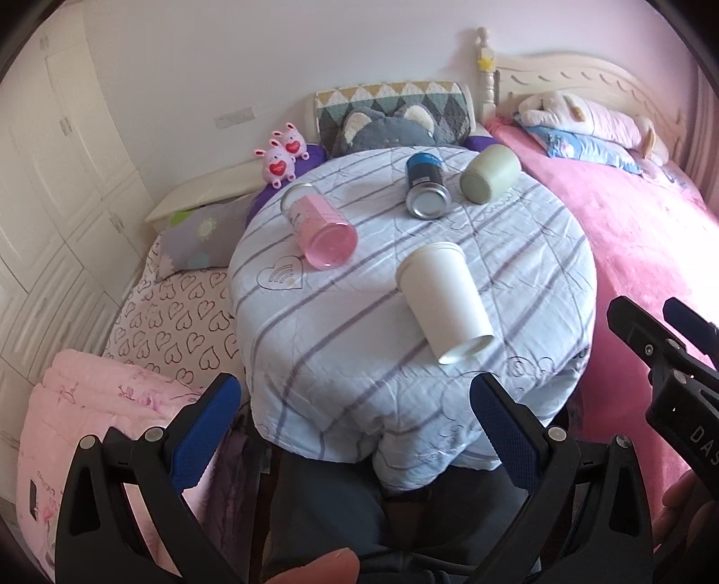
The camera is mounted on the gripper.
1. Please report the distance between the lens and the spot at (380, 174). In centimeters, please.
48.7 centimeters or so.
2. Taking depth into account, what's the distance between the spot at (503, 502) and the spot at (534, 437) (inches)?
Straight line: 13.8 inches.
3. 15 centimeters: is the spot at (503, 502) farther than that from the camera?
Yep.
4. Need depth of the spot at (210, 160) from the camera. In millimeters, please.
Approximately 1406 millimeters.
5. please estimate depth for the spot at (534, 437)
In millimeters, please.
Somewhere near 62 millimeters.
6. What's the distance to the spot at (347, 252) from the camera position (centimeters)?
Somewhere near 33.7 centimeters.
